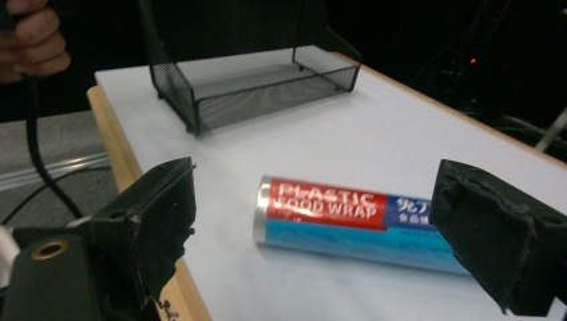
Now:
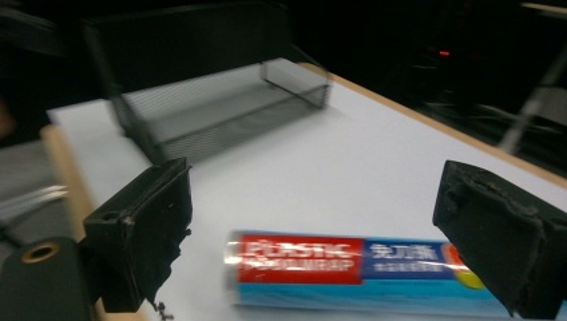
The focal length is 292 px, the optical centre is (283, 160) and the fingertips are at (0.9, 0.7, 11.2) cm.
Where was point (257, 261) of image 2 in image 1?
[286, 202]
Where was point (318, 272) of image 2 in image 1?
[345, 215]
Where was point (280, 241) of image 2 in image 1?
[309, 188]
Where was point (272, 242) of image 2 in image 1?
[301, 188]
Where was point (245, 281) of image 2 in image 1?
[273, 218]
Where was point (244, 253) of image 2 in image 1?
[274, 195]
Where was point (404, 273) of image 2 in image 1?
[426, 225]
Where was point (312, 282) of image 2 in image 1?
[338, 224]
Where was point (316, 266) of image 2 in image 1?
[342, 211]
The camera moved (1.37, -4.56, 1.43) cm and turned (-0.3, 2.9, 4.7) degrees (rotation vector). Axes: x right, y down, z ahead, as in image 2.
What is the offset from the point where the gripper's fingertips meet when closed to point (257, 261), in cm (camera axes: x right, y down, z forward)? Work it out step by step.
In image 1: (286, 202)
Lens distortion: small
With the camera's turn undone = (286, 202) rotated by (0.3, -2.9, -4.7) degrees = (275, 201)
Parallax in y = 201 − 261 = -60 px
Pixels from centre = 201 − 160 = 41 px
Depth = (focal length × move down − pixels from centre × move ahead) / parallax = (292 × (-4.56) − 41 × 1.43) / (-60) = (-1331.52 − 58.63) / (-60) = -1390.15 / (-60) = 23.2 cm
Right of the camera = (x − centre x) × depth / focal length = (257 − 283) × 23.2 / 292 = -2.1 cm
Down from the camera = (y − centre y) × depth / focal length = (261 − 160) × 23.2 / 292 = 8.0 cm
From the fingertips = (right, down, depth) − fingertips = (-2.1, 8.0, 23.2) − (0.9, 0.7, 11.2) = (-3.0, 7.3, 12.0) cm
If I closed now, would that point be between the fingertips? no
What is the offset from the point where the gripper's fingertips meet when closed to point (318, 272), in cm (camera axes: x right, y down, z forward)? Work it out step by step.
In image 1: (345, 215)
Lens distortion: small
With the camera's turn undone = (345, 215) rotated by (0.3, -2.9, -4.7) degrees = (334, 208)
Parallax in y = 208 − 272 = -64 px
Pixels from centre = 208 − 160 = 48 px
Depth = (focal length × move down − pixels from centre × move ahead) / parallax = (292 × (-4.56) − 48 × 1.43) / (-64) = (-1331.52 − 68.64) / (-64) = -1400.16 / (-64) = 21.9 cm
Right of the camera = (x − centre x) × depth / focal length = (318 − 283) × 21.9 / 292 = 2.6 cm
Down from the camera = (y − centre y) × depth / focal length = (272 − 160) × 21.9 / 292 = 8.4 cm
From the fingertips = (right, down, depth) − fingertips = (2.6, 8.4, 21.9) − (0.9, 0.7, 11.2) = (1.7, 7.7, 10.7) cm
If I closed now, would that point be between the fingertips? no
